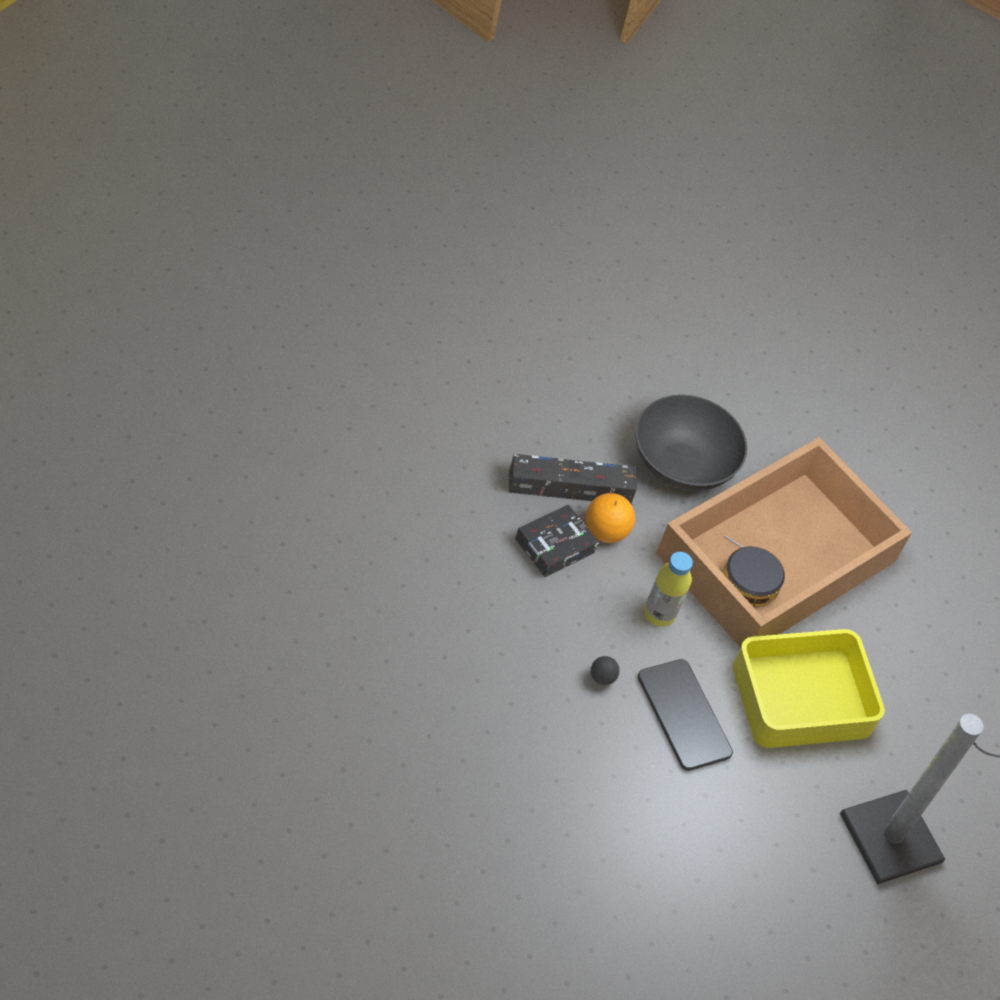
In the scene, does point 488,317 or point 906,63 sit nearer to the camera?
point 488,317

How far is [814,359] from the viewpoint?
3121 millimetres

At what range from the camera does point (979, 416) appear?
310.7cm

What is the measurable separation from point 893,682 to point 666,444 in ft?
1.601

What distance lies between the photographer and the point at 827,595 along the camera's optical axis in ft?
9.219

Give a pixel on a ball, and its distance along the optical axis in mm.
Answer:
(605, 670), 2674 mm

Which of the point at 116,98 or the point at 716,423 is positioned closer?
the point at 716,423

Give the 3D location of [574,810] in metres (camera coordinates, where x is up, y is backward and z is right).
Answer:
(-0.403, -2.584, 0.097)

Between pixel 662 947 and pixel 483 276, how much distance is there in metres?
1.124

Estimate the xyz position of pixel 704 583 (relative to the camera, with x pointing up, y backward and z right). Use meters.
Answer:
(-0.117, -2.780, 0.286)

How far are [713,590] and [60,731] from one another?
0.904 m

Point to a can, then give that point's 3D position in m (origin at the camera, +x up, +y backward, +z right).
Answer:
(755, 574), at (-0.105, -2.808, 0.360)

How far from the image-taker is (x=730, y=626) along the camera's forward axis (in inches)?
109.19

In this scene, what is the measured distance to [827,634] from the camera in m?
2.752

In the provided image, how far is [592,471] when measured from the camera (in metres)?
2.866

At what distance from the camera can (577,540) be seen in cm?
280.4

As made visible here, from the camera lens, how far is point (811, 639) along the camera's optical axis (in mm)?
2755

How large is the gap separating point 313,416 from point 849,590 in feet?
2.672

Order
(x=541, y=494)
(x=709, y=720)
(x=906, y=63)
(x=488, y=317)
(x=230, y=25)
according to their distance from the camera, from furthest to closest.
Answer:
(x=906, y=63)
(x=230, y=25)
(x=488, y=317)
(x=541, y=494)
(x=709, y=720)
